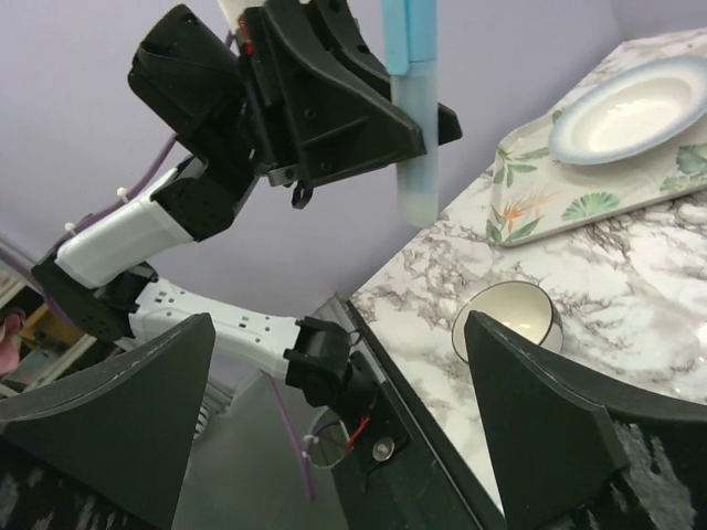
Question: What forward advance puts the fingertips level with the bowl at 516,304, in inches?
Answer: 7.9 inches

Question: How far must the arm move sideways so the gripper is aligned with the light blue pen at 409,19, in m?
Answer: 0.028 metres to the right

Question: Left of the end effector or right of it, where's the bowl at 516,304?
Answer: right

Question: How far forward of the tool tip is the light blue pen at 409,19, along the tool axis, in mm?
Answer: 107 millimetres

